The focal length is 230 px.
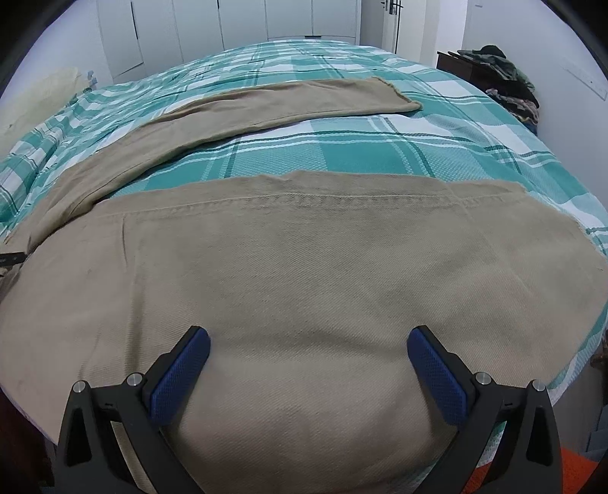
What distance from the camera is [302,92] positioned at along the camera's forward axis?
29.7cm

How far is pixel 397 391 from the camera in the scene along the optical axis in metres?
0.084

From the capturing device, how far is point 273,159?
186 millimetres

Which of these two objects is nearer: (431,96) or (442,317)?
(442,317)

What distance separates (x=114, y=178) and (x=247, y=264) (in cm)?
23.1

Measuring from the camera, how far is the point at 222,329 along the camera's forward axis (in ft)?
0.346

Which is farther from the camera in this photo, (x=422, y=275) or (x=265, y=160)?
(x=265, y=160)

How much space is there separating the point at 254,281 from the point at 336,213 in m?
0.065

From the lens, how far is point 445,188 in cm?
15.6

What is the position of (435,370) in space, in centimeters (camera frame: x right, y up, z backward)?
(5.1, -4.3, -7.4)

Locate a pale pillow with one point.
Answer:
(41,99)

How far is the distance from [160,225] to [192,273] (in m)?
0.055

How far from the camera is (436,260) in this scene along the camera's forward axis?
0.121 metres

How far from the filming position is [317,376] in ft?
0.298

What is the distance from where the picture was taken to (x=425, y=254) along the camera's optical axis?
0.124m

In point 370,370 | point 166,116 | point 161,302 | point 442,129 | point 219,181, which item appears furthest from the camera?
point 166,116

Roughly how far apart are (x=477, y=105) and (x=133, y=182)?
551 millimetres

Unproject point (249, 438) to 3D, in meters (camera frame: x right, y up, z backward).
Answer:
(-0.023, -0.073, -0.074)
